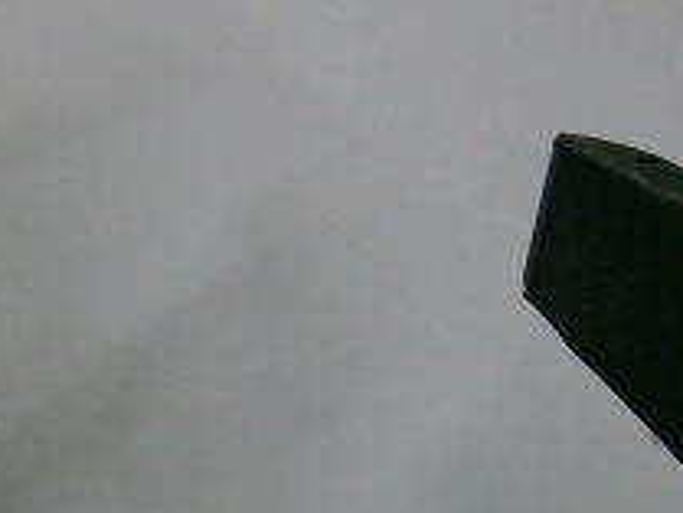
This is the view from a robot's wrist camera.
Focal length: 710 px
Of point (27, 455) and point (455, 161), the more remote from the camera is point (455, 161).
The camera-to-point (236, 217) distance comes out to 6.8 in.
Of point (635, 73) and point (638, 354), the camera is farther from point (635, 73).
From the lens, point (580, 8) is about 10.4 in away.
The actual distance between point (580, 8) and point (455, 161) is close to 3.9 in.
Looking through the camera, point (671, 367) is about 3.4 in away.
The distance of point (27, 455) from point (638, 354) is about 4.1 in.
